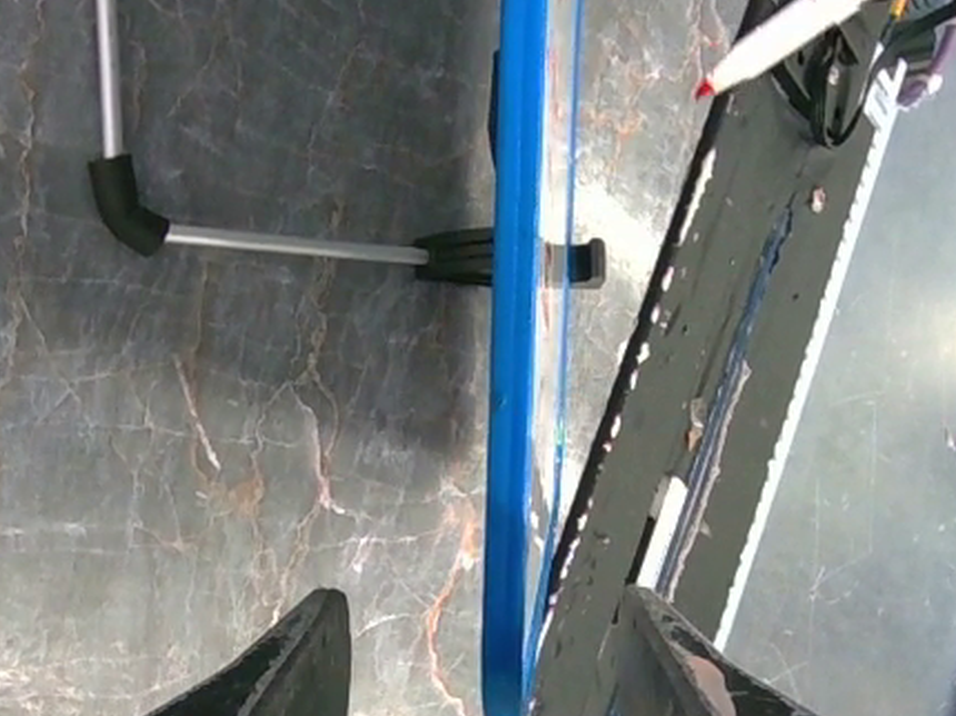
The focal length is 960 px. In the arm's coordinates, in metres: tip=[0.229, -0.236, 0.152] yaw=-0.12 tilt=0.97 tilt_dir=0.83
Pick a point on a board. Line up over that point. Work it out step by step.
Board: pixel (521, 432)
Going straight down, the gripper lands at: (135, 500)
Error right in the image ≈ -0.010 m, after correcting for the viewing angle (in raw pixels, the point is right of the landing spot)
Error up in the image ≈ 0.029 m
Image right, in the arm's axes = (cos(yaw), sin(yaw)) = (cos(-0.12), sin(-0.12)) = (0.993, -0.120)
Image up, in the arm's axes = (-sin(yaw), cos(yaw)) = (0.120, 0.993)
Move = error right · image right + error up · image up = -0.010 · (0.993, -0.120) + 0.029 · (0.120, 0.993) = (-0.006, 0.030) m
Goal = tip + move = (0.229, -0.236) + (-0.006, 0.030) = (0.223, -0.206) m
Length of the move = √((-0.006)² + 0.030²) = 0.031 m
Lined up before moving (within 0.02 m)? 0.031 ≥ 0.02, so no
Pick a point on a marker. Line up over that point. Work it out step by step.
Marker: pixel (763, 54)
Going straight down, the gripper lands at: (135, 500)
Error right in the image ≈ 0.105 m
Error up in the image ≈ 0.106 m
Image right, in the arm's axes = (cos(yaw), sin(yaw)) = (cos(-0.12), sin(-0.12)) = (0.993, -0.120)
Image up, in the arm's axes = (-sin(yaw), cos(yaw)) = (0.120, 0.993)
Move = error right · image right + error up · image up = 0.105 · (0.993, -0.120) + 0.106 · (0.120, 0.993) = (0.117, 0.093) m
Goal = tip + move = (0.229, -0.236) + (0.117, 0.093) = (0.346, -0.143) m
Length of the move = √(0.117² + 0.093²) = 0.149 m
Lined up before moving (within 0.02 m)? 0.149 ≥ 0.02, so no
